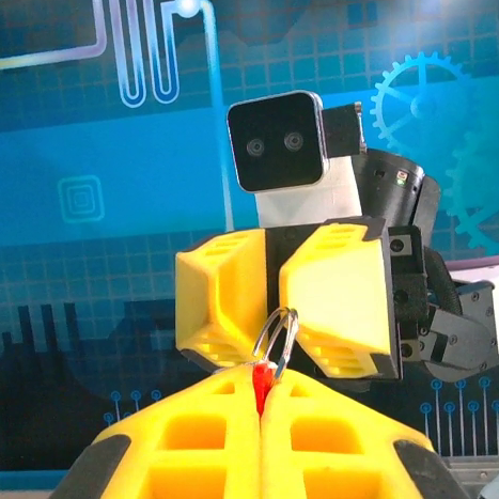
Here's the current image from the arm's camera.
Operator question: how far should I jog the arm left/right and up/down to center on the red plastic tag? 0.0 cm to the right, 0.9 cm up
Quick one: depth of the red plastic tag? about 8.6 cm
